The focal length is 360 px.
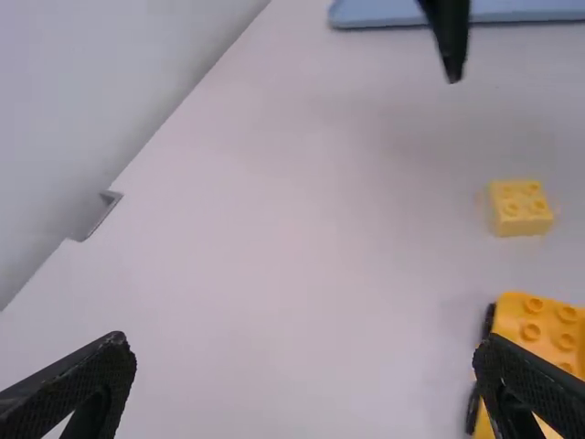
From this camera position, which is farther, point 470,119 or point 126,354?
point 470,119

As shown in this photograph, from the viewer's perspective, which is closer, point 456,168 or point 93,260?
point 456,168

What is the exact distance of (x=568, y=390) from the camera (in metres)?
0.06

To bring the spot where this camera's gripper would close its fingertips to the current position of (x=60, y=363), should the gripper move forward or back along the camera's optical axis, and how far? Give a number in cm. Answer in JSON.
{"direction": "back", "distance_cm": 2.2}

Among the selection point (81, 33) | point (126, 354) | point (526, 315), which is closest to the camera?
point (126, 354)

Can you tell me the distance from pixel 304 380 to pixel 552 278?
0.17 meters

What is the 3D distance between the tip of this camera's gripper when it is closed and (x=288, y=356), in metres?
0.16

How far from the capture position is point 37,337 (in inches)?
11.95

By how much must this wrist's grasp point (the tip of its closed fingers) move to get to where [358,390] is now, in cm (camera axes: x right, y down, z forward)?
(3.6, 6.9, 12.5)

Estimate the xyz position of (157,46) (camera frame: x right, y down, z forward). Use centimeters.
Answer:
(-18.3, -22.6, 45.2)

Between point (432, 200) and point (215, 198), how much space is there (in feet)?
0.66

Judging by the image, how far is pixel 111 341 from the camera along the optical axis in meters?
0.09

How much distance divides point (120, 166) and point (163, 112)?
0.10 metres

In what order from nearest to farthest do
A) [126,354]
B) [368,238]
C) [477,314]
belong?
[126,354] → [477,314] → [368,238]

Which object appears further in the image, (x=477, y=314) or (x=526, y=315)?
(x=477, y=314)

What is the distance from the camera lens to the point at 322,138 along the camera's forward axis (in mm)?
364

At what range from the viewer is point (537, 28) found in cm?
38.7

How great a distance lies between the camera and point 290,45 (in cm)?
49.6

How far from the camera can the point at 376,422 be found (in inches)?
8.17

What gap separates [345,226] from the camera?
11.59 inches

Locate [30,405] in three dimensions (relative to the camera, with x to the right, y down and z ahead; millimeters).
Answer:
(-46, 31, 61)

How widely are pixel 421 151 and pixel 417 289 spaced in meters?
0.14

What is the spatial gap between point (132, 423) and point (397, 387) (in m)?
0.18

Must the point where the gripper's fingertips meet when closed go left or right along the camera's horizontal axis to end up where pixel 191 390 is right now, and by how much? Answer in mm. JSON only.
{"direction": "left", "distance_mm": 76}

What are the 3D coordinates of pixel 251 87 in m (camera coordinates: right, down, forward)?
(-0.062, -0.173, 0.455)

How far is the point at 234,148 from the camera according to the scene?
0.39 metres

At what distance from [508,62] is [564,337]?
29.6 cm
